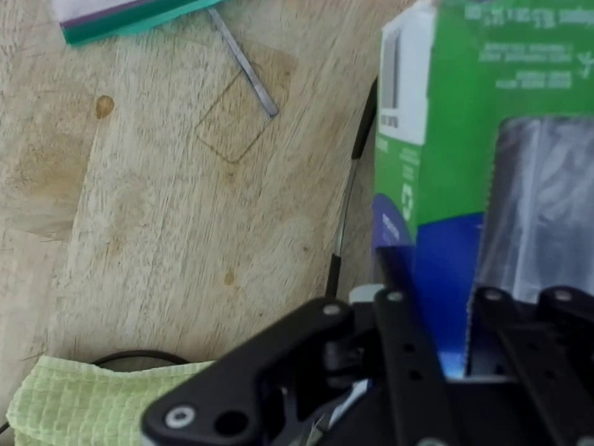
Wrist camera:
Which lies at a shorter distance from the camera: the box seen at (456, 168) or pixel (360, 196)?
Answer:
box seen at (456, 168)
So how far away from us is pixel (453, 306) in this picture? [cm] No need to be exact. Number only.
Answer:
13
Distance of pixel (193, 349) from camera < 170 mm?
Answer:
no
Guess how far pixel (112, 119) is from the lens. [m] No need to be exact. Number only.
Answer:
0.34
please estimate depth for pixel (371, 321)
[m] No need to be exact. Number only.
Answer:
0.12
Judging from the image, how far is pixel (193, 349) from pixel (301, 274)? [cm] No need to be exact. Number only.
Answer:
11
